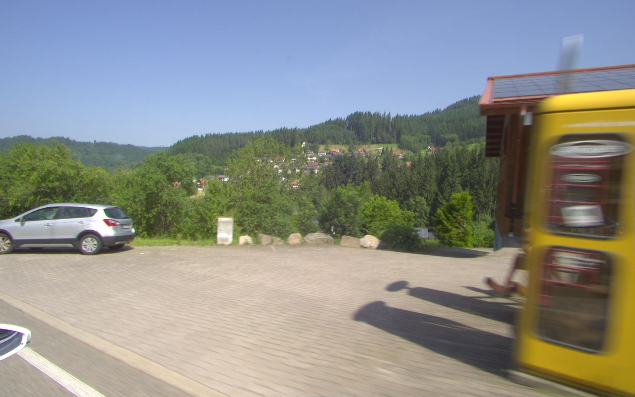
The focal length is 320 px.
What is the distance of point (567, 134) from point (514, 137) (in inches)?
562

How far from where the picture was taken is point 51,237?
10.1 meters

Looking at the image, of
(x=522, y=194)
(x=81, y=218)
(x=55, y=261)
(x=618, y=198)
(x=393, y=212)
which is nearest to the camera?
(x=618, y=198)

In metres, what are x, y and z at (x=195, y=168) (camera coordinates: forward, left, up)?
(21.12, 7.98, 2.27)

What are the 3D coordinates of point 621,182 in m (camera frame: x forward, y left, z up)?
(3.15, -2.95, 0.20)

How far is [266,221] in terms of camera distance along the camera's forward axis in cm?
2624

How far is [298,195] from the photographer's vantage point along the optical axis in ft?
111

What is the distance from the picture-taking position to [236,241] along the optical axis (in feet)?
45.5

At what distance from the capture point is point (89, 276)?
7249mm

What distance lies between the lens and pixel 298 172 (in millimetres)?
32689

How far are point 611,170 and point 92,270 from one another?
9.76 metres

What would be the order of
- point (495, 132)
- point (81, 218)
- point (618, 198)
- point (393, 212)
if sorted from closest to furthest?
point (618, 198), point (81, 218), point (495, 132), point (393, 212)

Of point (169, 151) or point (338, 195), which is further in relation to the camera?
point (338, 195)

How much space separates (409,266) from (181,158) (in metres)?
17.1

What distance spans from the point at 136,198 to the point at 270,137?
670 inches

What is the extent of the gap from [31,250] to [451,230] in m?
34.5

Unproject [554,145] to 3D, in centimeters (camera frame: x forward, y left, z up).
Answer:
(266, -194, 47)

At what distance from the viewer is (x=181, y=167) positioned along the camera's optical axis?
20.2 metres

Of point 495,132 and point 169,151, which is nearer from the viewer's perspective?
point 169,151

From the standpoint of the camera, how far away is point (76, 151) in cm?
2035

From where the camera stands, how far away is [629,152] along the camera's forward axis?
2.50 meters

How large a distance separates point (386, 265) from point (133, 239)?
886 cm

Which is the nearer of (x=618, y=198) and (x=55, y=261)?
(x=618, y=198)
